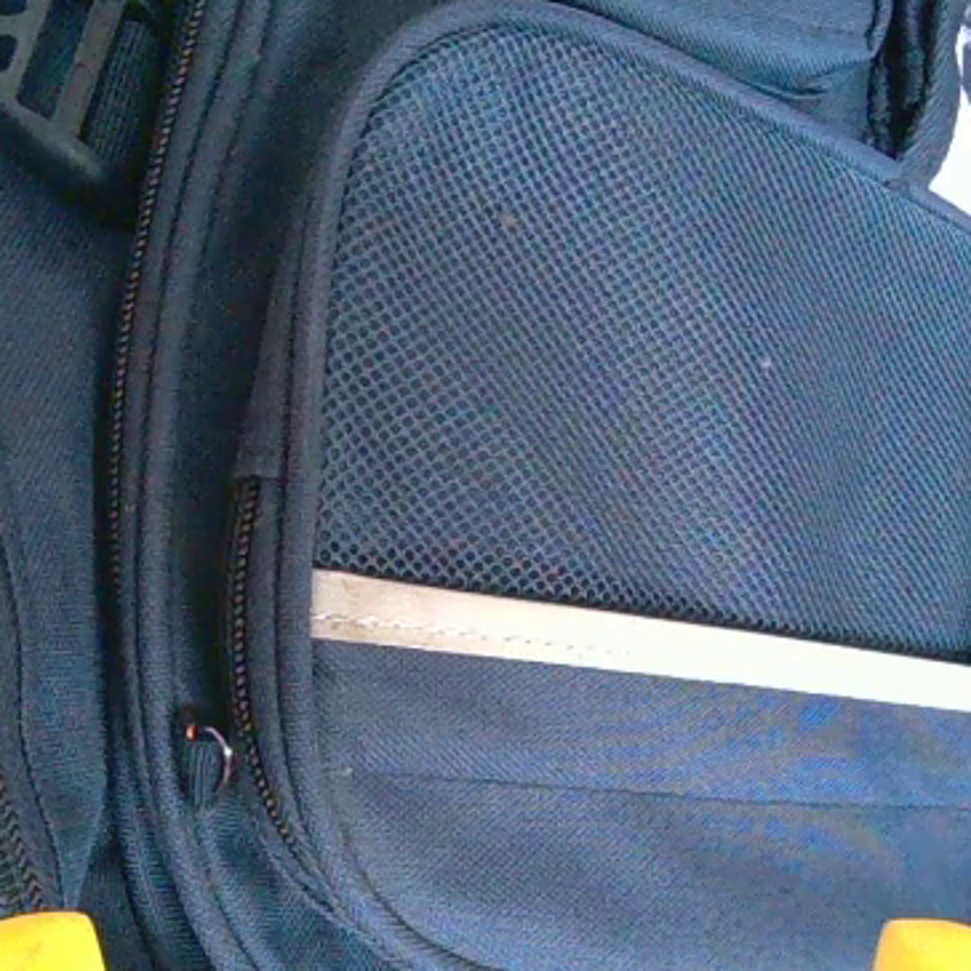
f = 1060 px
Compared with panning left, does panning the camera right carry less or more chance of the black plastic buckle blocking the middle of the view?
Less.
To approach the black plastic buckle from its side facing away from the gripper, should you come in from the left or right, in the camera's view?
Left.
